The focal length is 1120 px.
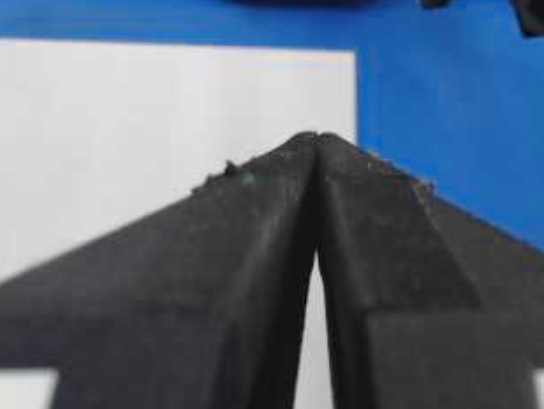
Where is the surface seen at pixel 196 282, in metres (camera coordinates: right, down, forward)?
(-0.007, 0.007, 0.099)

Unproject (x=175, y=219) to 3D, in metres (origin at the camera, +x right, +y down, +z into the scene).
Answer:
(-0.010, 0.002, 0.121)

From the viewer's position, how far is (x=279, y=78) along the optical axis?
26.14 inches

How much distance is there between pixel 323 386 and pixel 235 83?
0.782ft

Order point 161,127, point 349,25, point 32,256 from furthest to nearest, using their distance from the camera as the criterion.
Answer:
point 349,25 → point 161,127 → point 32,256

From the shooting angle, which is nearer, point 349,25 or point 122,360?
point 122,360

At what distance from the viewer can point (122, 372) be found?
0.081 meters

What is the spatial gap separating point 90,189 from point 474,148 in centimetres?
21.1

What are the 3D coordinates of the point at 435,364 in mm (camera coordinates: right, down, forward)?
(12, 11, 81)

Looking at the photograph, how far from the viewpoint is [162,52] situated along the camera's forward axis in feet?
2.248

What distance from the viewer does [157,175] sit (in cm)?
58.9

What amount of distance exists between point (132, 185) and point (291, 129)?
0.322 ft

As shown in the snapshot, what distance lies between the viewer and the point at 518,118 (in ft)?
2.108

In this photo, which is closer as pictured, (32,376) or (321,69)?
(32,376)

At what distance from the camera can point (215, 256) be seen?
10.8 cm

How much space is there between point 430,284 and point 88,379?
0.032 meters

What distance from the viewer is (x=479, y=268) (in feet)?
0.340

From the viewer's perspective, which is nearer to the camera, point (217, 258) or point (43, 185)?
point (217, 258)

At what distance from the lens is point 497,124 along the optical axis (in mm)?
637

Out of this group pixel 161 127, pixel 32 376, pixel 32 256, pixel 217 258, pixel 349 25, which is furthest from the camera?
pixel 349 25

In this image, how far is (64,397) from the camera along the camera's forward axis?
0.079 m

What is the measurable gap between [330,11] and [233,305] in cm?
65.7

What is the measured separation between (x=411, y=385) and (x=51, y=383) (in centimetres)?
2.5
